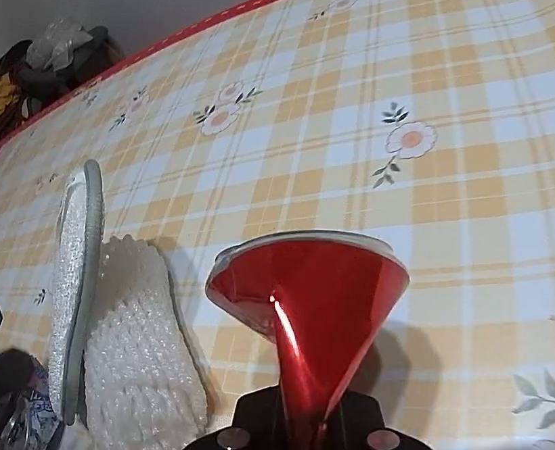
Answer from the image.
The actual distance between pixel column 497, row 443 and pixel column 329, row 57 is close to 30.2 cm.
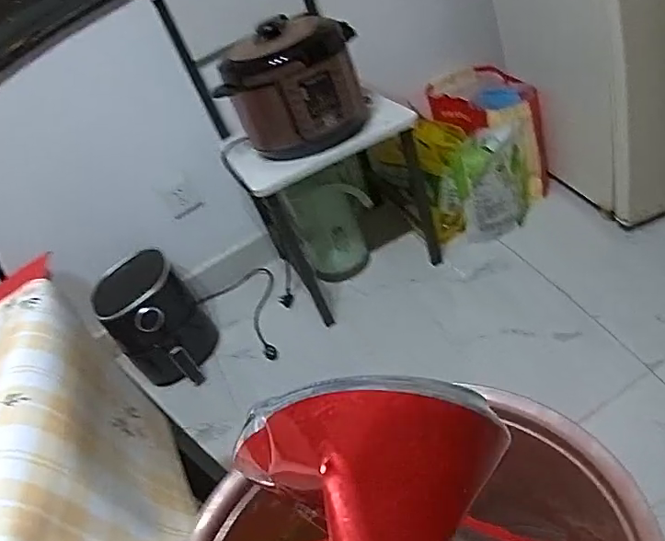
The actual distance between pixel column 636, row 287 and pixel column 566, row 505 is close to 107.7 cm.
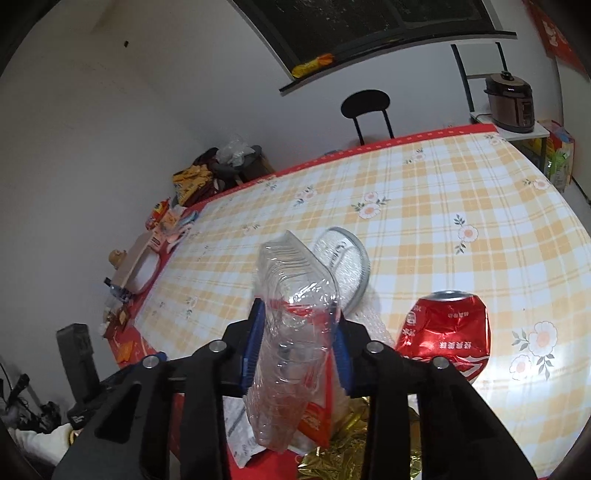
The actual distance between pixel column 330, row 163 and pixel column 115, row 284 is close to 85.6 cm.
